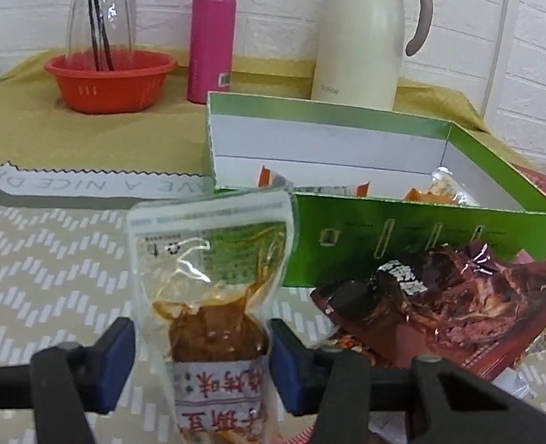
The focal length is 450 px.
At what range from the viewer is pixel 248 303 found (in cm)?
14.7

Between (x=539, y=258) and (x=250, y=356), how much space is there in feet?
0.963

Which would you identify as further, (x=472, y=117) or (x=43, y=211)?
(x=472, y=117)

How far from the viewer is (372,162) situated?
489 millimetres

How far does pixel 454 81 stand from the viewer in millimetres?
781

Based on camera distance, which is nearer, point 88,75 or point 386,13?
point 88,75

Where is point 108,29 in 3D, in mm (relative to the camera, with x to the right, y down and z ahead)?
(-212, -258, 530)

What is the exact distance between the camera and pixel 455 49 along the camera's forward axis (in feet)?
2.455

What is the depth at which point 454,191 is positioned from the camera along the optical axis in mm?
398

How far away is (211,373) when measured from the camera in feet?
0.449

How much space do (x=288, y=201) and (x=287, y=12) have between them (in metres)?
0.618

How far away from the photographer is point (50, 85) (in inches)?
24.44

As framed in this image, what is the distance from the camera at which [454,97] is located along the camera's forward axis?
30.34 inches

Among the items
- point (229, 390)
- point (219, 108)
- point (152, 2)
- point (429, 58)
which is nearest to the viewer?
point (229, 390)

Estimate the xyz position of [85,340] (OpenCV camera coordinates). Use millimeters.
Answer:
(-101, 66, 225)

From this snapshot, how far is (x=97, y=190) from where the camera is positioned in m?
0.368

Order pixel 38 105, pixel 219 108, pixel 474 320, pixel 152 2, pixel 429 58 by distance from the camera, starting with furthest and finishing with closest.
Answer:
pixel 429 58 > pixel 152 2 > pixel 38 105 > pixel 219 108 > pixel 474 320

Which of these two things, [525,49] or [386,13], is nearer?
[386,13]

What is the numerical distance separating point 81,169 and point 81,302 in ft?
0.628

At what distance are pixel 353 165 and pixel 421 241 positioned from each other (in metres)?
0.210

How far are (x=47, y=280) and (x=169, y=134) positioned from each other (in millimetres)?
281

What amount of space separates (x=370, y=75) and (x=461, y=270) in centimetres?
46.1

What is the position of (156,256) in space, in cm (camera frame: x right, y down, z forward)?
(-4.0, 1.2, 15.3)
